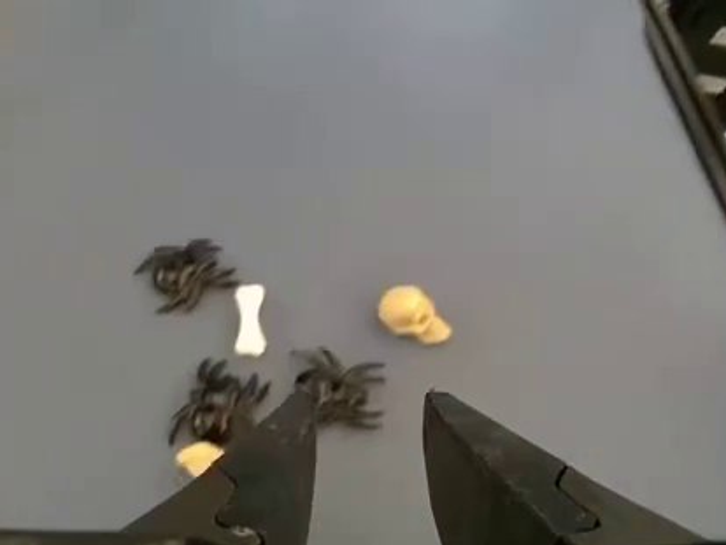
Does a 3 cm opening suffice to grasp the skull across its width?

yes

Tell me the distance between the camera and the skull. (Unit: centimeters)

18.5

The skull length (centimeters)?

2.7

